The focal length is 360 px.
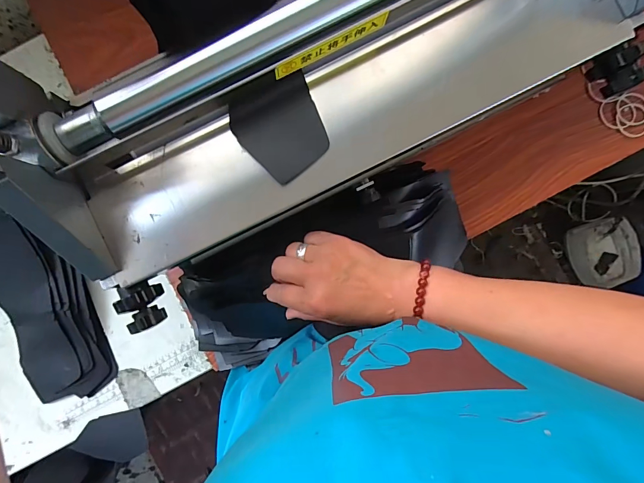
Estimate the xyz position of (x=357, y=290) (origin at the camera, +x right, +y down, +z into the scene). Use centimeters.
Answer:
(3.0, 4.3, 32.6)

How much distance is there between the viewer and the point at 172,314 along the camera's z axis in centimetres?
50.1

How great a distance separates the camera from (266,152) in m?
0.31

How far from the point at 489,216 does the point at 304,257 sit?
0.32 metres

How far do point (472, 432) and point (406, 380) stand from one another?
51mm

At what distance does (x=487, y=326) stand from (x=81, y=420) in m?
0.55

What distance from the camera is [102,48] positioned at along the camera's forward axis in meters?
0.50

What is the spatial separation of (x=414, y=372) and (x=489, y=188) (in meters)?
0.40

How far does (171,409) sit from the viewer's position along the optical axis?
117.3cm

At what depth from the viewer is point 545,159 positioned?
0.53 meters

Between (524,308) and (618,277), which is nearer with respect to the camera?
(524,308)

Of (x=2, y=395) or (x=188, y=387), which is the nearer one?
(x=2, y=395)

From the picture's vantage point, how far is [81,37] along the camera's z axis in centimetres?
49.9

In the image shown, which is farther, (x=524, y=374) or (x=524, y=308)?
(x=524, y=308)

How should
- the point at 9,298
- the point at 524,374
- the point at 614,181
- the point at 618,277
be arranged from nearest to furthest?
the point at 524,374 < the point at 9,298 < the point at 614,181 < the point at 618,277

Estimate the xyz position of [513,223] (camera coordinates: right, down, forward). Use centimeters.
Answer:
(61.8, -5.8, 123.6)

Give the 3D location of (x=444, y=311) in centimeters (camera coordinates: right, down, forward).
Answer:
(10.0, 5.8, 31.0)

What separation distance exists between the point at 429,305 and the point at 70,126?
328mm

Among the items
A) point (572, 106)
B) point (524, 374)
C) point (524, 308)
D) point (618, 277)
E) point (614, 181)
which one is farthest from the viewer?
point (618, 277)

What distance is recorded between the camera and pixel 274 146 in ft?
1.02

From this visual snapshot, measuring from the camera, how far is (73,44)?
1.631 feet

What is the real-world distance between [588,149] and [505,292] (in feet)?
1.20

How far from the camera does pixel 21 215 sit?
250mm
